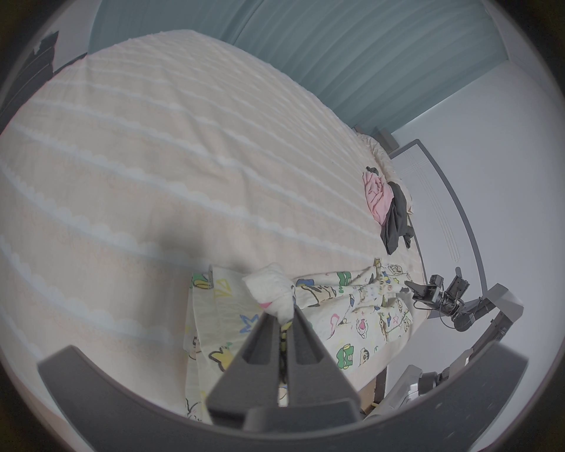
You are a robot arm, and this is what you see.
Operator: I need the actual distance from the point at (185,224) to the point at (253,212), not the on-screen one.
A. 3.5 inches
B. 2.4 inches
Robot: A.
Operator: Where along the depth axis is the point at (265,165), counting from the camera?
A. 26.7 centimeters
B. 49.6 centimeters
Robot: A.
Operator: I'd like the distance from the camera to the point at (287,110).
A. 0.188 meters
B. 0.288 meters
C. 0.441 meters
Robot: C.
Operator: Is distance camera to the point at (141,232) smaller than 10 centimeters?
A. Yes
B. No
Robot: B.
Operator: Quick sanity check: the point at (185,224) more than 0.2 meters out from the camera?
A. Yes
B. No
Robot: B.
